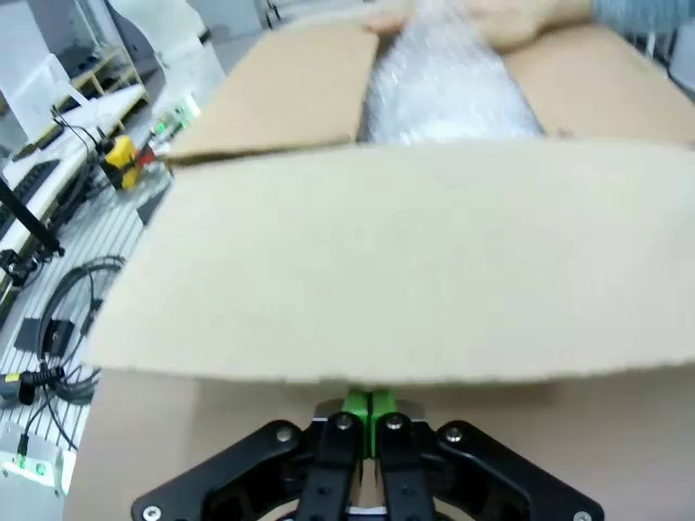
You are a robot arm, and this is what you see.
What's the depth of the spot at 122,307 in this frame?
around 7.1 inches
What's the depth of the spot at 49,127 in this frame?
around 30.1 inches
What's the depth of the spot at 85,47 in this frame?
around 82.5 inches
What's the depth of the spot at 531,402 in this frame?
around 7.3 inches
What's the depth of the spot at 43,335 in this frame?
around 20.7 inches
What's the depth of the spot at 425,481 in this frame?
around 3.1 inches
